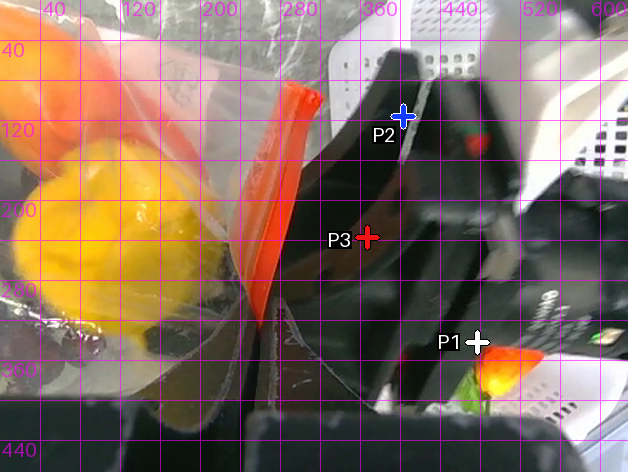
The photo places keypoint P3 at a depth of 13.8 cm.
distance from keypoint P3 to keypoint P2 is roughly 4.8 cm
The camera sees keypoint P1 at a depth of 15.1 cm.
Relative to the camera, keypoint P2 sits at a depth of 16.6 cm.
